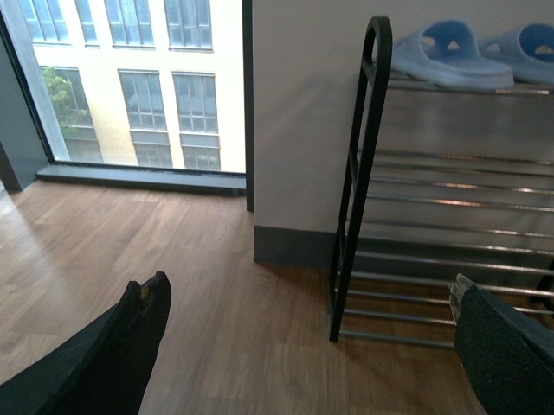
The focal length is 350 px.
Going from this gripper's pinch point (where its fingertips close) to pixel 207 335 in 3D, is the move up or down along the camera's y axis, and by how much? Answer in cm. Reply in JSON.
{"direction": "down", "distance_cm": 22.4}

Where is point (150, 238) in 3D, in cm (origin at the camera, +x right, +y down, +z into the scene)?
(-35.2, 7.1, 95.7)

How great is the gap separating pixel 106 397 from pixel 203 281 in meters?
0.775

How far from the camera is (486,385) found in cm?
8.3

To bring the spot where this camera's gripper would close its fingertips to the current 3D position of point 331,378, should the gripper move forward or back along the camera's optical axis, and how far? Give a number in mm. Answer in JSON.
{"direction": "forward", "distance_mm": 522}

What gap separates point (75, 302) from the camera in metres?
0.762

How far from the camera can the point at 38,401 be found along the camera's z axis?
56 millimetres

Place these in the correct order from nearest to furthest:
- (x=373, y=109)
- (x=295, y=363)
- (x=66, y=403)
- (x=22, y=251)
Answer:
(x=66, y=403)
(x=373, y=109)
(x=295, y=363)
(x=22, y=251)

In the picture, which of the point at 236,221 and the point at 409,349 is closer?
the point at 409,349

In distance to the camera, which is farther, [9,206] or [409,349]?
[9,206]

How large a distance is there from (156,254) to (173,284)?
0.129 m

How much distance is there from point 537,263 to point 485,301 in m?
0.846

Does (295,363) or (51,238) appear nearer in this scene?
(295,363)

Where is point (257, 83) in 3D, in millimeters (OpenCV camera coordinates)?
(-35, -232, 618)

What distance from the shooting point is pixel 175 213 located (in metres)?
1.071

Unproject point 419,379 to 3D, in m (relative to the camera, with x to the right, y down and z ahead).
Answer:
(0.260, 0.306, 0.626)

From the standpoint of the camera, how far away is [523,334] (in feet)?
0.240

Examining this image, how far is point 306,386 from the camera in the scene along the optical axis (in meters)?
0.611

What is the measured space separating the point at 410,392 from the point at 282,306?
295 mm

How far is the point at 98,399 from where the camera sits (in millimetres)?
67

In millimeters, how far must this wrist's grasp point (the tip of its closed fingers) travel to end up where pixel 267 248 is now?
741

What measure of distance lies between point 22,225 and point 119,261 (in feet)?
1.159

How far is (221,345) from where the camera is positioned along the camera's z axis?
673 millimetres

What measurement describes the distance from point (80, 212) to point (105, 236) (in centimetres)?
17.0

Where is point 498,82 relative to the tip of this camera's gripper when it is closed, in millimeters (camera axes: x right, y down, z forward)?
(248, -173, 296)

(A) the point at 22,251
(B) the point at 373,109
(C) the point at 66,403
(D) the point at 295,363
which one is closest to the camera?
(C) the point at 66,403

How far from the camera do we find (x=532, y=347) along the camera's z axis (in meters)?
0.070
